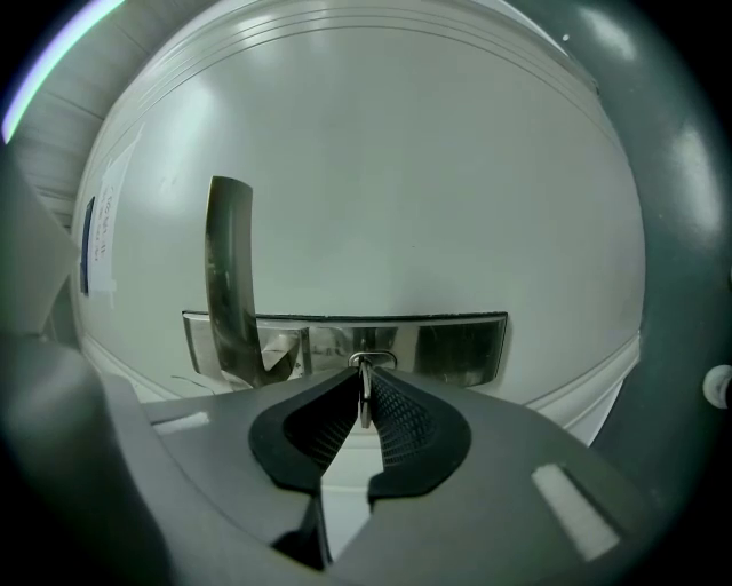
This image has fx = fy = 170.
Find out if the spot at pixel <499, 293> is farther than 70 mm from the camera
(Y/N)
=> Y
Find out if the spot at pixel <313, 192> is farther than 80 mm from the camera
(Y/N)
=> Y
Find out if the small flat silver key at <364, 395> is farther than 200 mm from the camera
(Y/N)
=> N
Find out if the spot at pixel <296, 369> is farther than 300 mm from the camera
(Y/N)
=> N
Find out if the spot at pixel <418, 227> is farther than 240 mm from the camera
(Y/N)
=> N
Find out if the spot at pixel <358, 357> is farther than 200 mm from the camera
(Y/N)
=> N
